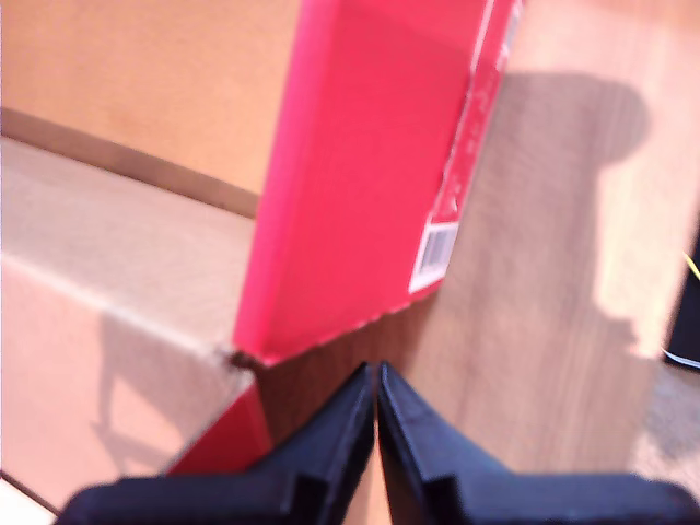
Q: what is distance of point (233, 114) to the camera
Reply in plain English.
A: Point (233, 114) lies at roughly 21.3 cm from the camera.
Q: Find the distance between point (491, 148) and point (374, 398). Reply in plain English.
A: Straight-line distance, point (491, 148) to point (374, 398): 10.0 cm.
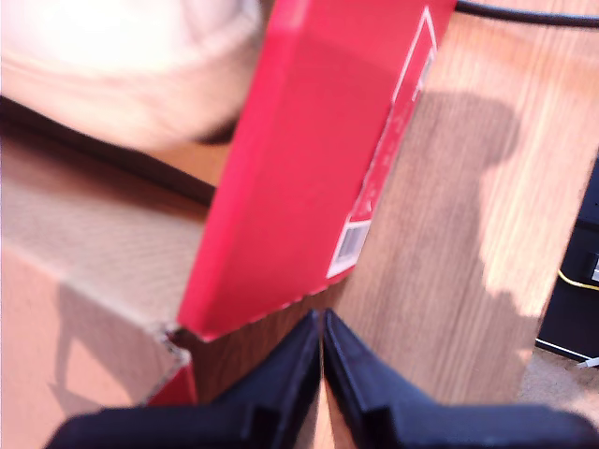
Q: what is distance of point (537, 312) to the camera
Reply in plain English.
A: Point (537, 312) lies at roughly 15.9 cm from the camera.
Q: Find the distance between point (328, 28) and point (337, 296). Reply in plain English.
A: Straight-line distance, point (328, 28) to point (337, 296): 12.7 cm.
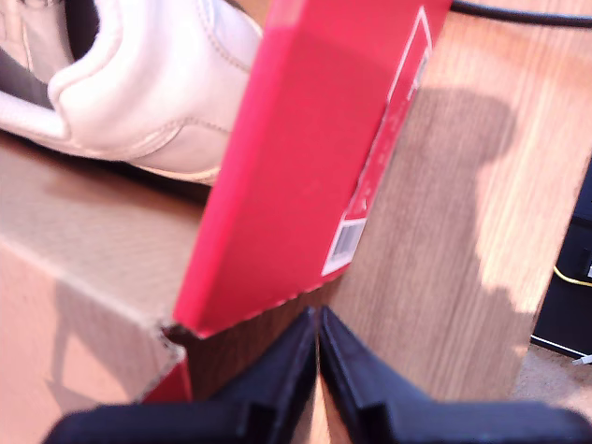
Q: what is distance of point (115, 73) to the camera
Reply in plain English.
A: Point (115, 73) lies at roughly 11.2 cm from the camera.
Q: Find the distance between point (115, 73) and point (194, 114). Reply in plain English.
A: Straight-line distance, point (115, 73) to point (194, 114): 2.7 cm.
